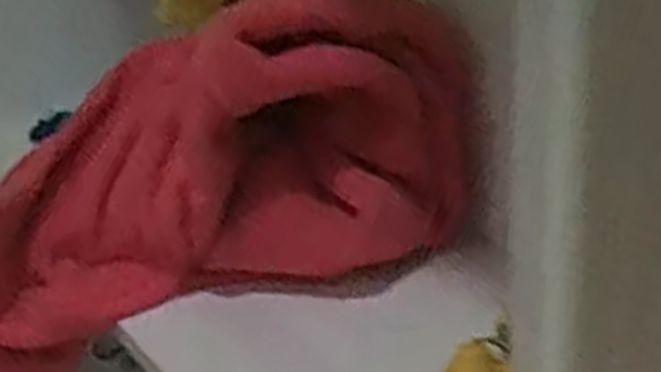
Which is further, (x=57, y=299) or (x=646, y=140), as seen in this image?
(x=57, y=299)

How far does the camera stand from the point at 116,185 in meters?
0.780

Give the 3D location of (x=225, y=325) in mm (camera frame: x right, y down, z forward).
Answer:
(-76, 101, 791)

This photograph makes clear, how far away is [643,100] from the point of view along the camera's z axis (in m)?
0.304

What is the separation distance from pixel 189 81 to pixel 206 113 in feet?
0.082

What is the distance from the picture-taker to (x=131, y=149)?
0.779 metres

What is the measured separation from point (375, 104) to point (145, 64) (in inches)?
6.64

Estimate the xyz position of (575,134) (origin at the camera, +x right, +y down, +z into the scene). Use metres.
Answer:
(0.073, -0.015, 0.325)

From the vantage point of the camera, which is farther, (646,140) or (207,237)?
(207,237)

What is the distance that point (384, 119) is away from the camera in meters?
0.783

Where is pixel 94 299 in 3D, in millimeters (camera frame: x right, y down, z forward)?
(-171, 83, 791)

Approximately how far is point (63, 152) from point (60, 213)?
4.3 centimetres

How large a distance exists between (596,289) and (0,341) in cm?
53.8

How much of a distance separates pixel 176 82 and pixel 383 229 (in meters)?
0.188

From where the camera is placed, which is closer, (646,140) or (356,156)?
(646,140)

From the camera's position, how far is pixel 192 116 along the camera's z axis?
73.9 cm

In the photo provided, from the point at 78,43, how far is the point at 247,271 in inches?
25.98

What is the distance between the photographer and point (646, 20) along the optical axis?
296 mm

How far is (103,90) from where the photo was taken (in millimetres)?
788

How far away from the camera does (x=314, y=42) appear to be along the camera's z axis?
74.4 cm

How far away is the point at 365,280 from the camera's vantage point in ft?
2.674
